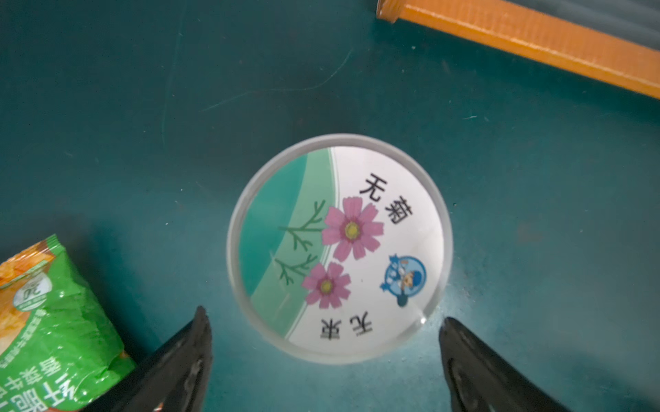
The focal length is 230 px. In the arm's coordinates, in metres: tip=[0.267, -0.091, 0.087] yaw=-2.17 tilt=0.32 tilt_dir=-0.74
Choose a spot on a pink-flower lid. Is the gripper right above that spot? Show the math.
Pink-flower lid: pixel (340, 246)
Spot straight below the gripper: (326, 329)
Offset right in the image ≈ 0.005 m
Offset up in the image ≈ 0.036 m
Image right, in the arm's axes = (cos(yaw), sin(yaw)) = (cos(-2.17), sin(-2.17)) = (-0.564, -0.826)
Image up, in the arm's axes = (-sin(yaw), cos(yaw)) = (0.826, -0.564)
Move = offset right × image right + offset up × image up = 0.005 × (-0.564, -0.826) + 0.036 × (0.826, -0.564) = (0.027, -0.024) m
Goal = tip + move = (0.267, -0.091) + (0.027, -0.024) = (0.294, -0.115) m
Length of the move = √(0.027² + (-0.024)²) = 0.036 m
Lined up (within 0.02 m)? 0.036 ≥ 0.02, so no
